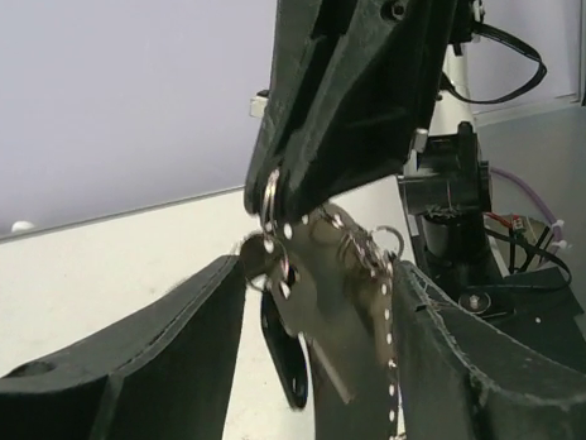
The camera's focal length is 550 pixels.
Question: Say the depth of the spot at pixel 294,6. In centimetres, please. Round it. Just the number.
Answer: 19

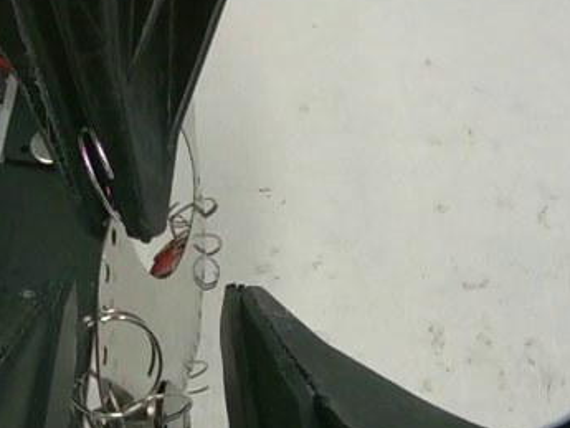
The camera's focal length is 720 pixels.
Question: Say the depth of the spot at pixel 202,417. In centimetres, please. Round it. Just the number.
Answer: 44

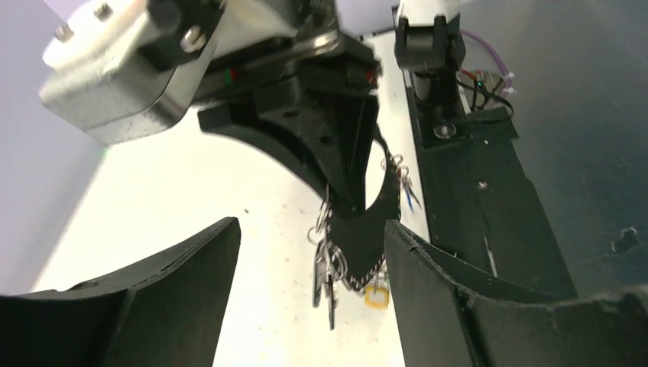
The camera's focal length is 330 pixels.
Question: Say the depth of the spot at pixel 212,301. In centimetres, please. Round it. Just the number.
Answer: 11

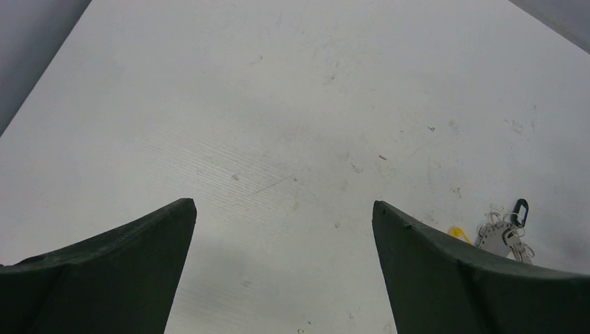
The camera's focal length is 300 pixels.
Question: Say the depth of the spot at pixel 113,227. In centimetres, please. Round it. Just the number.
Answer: 31

